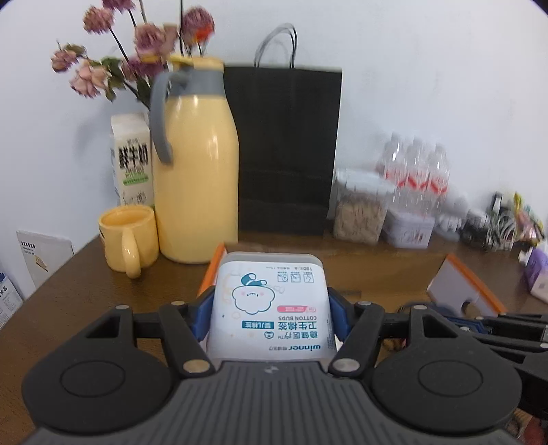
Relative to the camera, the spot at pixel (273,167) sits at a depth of 46.9 centimetres.
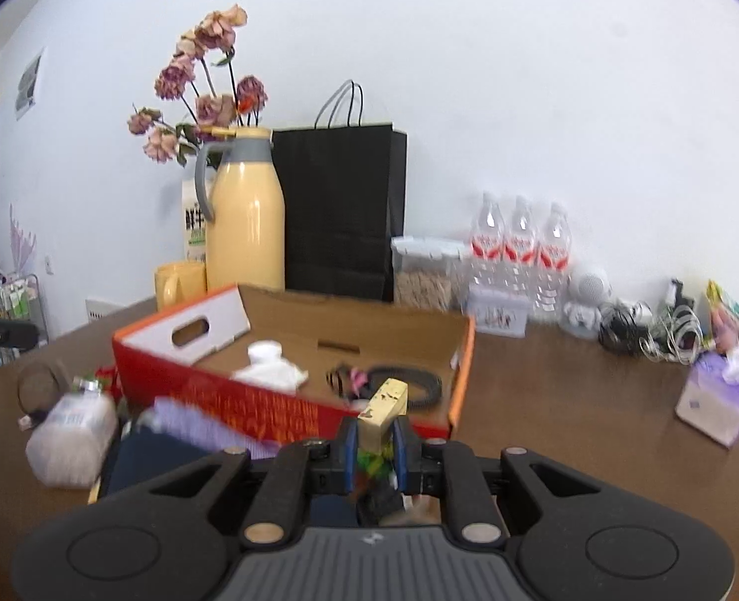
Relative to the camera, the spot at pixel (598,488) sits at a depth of 6.0 centimetres.
